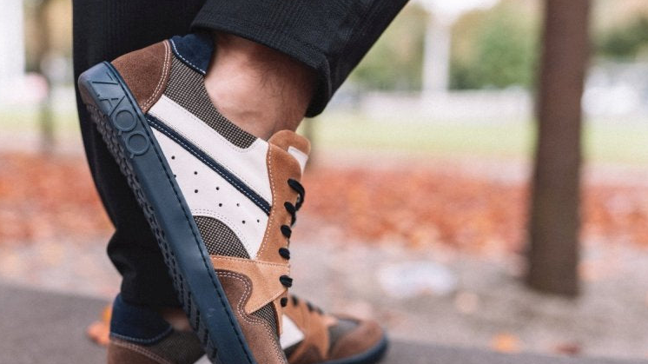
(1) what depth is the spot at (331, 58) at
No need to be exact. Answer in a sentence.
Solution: The depth is 0.77 m.
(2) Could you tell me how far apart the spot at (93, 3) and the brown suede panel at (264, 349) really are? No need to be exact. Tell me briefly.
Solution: approx 0.28 m
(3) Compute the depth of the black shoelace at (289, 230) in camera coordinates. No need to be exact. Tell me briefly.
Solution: 0.81 m.
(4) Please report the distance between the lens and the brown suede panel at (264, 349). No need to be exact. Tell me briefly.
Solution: Somewhere near 0.75 m.
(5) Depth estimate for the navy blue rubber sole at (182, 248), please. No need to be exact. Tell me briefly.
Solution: 0.73 m, roughly.
